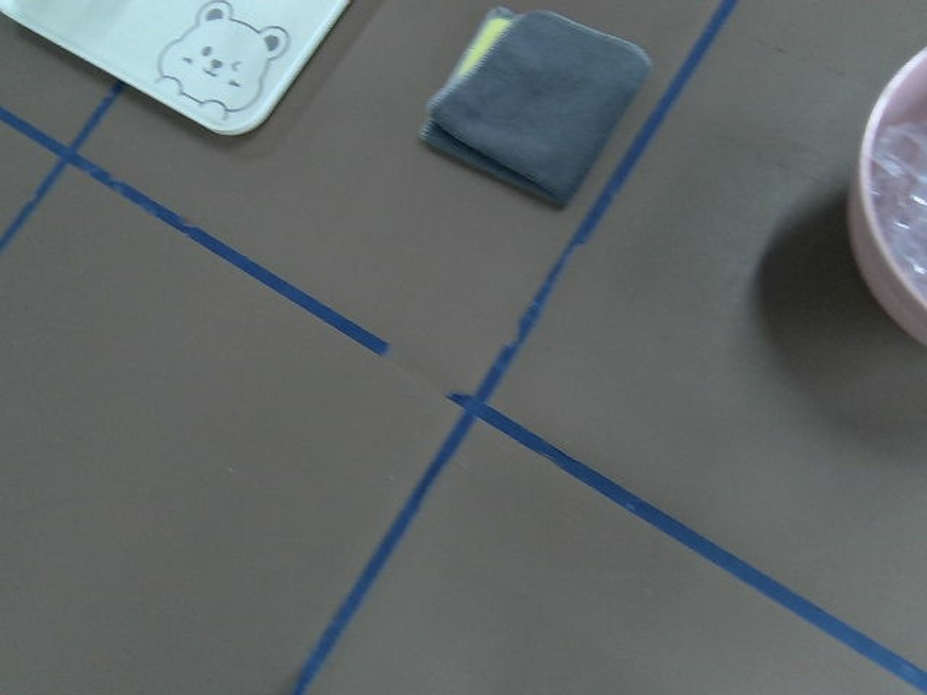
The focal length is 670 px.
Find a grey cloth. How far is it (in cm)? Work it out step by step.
Location: (532, 116)
Endpoints: (477, 68), (609, 134)
Apparent span = √((609 − 477)² + (134 − 68)²) = 148 px
True span ≈ 10.7 cm
Distance = focal length × true span ÷ apparent span = 670 × 10.7 ÷ 148 = 48.4 cm
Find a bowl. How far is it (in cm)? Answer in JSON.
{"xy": [903, 100], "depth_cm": 36.2}
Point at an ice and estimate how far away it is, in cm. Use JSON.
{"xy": [900, 152], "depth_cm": 37.8}
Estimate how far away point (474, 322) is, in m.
0.45
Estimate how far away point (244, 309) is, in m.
0.48
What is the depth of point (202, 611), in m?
0.43
